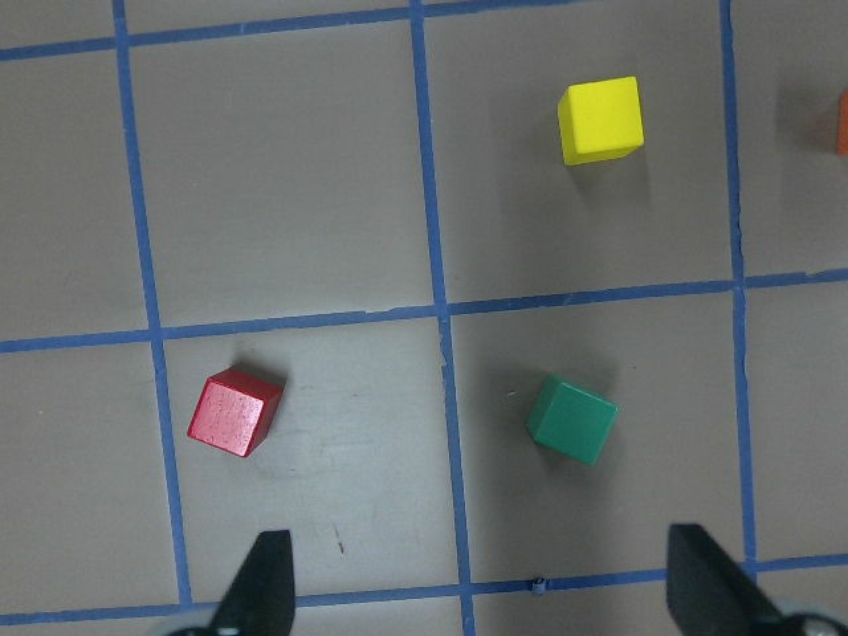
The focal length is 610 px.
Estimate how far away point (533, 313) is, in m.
0.506
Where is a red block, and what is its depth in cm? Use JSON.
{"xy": [236, 407], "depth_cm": 46.8}
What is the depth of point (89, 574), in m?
0.531
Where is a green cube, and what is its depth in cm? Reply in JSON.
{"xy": [570, 420], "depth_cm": 45.9}
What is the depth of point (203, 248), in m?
0.509
